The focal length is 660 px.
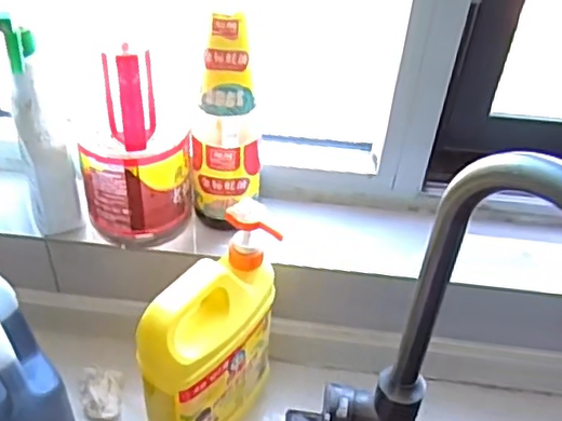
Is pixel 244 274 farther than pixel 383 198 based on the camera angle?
No

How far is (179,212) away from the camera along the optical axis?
2.217 ft

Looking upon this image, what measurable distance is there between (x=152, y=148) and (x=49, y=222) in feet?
0.507

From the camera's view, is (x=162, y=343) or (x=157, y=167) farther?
(x=157, y=167)

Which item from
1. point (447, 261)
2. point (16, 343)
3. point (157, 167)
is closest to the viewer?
point (447, 261)

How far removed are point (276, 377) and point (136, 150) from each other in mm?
300

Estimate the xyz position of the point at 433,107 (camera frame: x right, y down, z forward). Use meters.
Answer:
(0.152, -0.103, 0.674)

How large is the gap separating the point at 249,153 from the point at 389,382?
0.258m

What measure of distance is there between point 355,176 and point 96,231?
0.294m

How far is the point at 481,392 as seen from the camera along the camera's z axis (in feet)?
2.490

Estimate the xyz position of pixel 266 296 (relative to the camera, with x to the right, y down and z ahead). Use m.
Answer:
(-0.014, 0.080, 0.605)

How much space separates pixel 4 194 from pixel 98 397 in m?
0.280

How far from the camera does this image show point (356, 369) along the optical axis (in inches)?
30.19

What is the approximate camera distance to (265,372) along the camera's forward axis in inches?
27.18

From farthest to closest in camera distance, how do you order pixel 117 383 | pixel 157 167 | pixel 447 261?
pixel 117 383 → pixel 157 167 → pixel 447 261

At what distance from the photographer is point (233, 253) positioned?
0.587 m

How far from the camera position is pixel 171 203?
66.0 centimetres

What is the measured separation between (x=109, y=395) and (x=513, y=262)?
0.467 metres

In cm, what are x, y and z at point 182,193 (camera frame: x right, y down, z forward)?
(-10.2, -1.7, 66.7)

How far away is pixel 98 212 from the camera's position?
659mm

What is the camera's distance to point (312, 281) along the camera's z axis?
0.842 meters

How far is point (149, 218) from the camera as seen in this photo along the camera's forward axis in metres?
0.656

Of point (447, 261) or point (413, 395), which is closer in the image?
point (447, 261)
